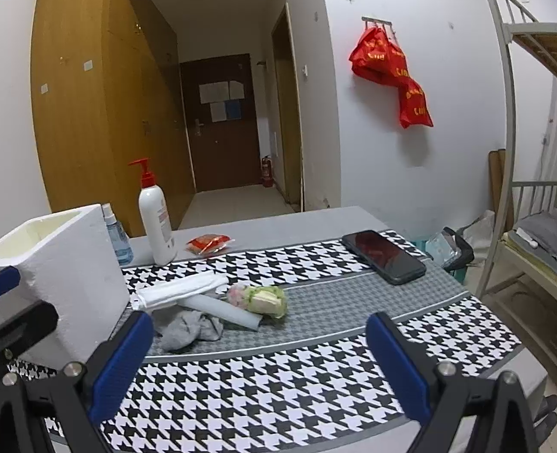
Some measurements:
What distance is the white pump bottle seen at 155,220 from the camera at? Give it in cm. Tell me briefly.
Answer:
About 42.9 cm.
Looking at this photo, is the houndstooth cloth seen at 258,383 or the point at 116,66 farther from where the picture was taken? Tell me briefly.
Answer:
The point at 116,66 is the more distant one.
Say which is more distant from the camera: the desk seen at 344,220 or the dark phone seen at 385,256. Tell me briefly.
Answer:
The desk, I'd say.
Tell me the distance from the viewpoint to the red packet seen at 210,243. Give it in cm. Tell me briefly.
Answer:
I'd say 47.8 cm.
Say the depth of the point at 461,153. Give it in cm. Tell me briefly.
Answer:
I'd say 148.3 cm.
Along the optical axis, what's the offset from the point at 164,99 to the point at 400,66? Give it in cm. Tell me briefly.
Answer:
Looks like -135.5 cm.
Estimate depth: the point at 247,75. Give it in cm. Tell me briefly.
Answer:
340.4 cm.
